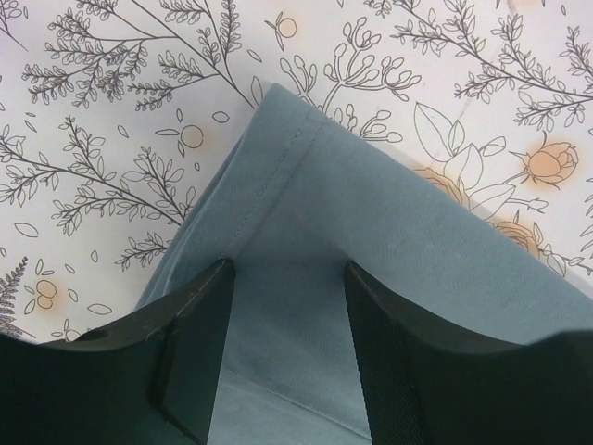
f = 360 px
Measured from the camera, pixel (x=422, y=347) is 63 mm away.
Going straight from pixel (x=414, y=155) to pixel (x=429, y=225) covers 28 mm.
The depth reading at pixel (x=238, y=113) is 141 mm.
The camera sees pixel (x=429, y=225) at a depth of 143 mm.
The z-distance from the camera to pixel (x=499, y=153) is 142 mm.
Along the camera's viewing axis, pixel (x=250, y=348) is 158 mm out.
